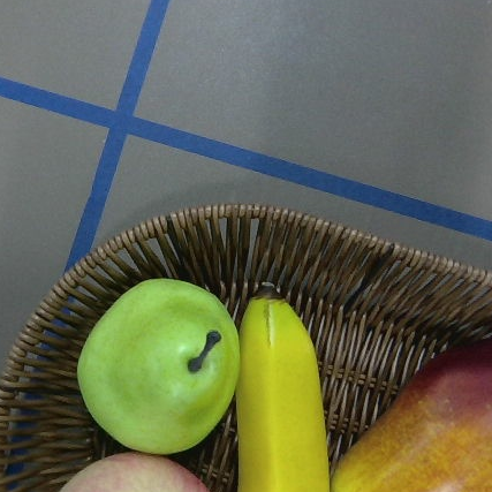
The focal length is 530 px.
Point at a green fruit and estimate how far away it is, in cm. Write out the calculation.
Location: (157, 369)
Edges: (102, 427), (223, 306)
Size in pixels = sqrt((223 - 102)^2 + (427 - 306)^2) = 171 px
Actual size ≈ 7.0 cm
Depth = focal length * actual size / size in pixels = 530 * 7.0 / 171 = 21.7 cm
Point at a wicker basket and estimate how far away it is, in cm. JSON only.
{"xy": [383, 304], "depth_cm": 24.7}
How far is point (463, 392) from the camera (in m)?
0.212
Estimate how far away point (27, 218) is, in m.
0.286
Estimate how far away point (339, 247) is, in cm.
23.7
